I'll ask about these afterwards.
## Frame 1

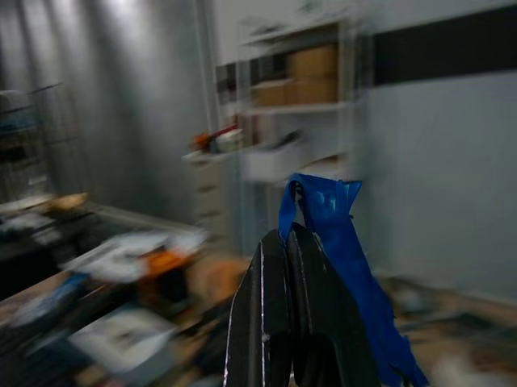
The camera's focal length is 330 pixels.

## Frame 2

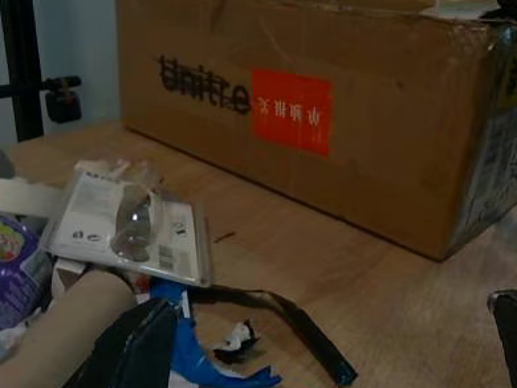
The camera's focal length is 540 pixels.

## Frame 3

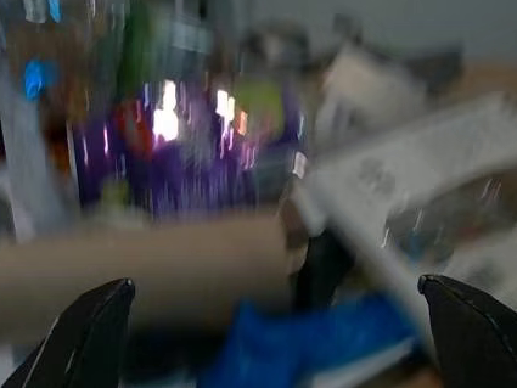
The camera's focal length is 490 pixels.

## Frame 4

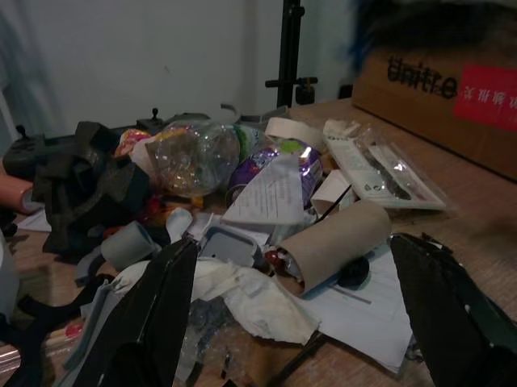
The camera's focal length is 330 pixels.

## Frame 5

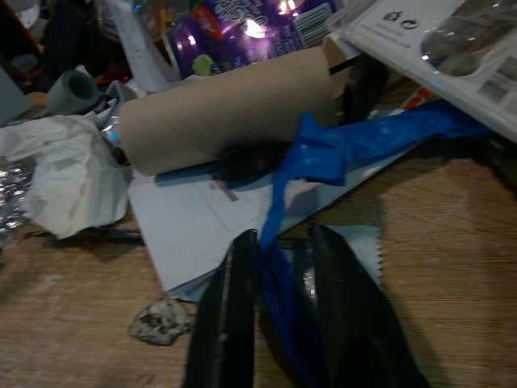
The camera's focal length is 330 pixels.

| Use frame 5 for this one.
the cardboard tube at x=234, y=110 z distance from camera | 13.1 cm |
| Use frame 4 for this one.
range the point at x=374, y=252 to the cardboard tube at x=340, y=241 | 4.6 cm |
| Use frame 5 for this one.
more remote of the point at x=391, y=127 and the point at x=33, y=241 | the point at x=33, y=241 |
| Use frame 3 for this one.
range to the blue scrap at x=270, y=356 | 15.5 cm |
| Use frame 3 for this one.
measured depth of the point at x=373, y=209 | 20.3 cm |
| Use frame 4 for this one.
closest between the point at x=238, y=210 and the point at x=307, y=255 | the point at x=307, y=255 |
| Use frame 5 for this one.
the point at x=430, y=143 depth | 13.8 cm |
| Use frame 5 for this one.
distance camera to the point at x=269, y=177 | 13.9 cm |
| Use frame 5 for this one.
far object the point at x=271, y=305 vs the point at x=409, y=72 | the point at x=409, y=72 |
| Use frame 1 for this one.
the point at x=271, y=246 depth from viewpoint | 9.4 cm |
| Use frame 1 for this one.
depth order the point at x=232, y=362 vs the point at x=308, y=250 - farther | the point at x=308, y=250 |
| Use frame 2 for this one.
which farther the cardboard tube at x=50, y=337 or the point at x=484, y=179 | the point at x=484, y=179 |
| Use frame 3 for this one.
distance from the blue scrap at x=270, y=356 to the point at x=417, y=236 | 8.1 cm |
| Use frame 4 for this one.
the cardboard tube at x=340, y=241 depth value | 23.6 cm |
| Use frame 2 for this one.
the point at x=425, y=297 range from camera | 37.7 cm |
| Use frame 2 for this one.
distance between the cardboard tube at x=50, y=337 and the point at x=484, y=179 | 32.6 cm |
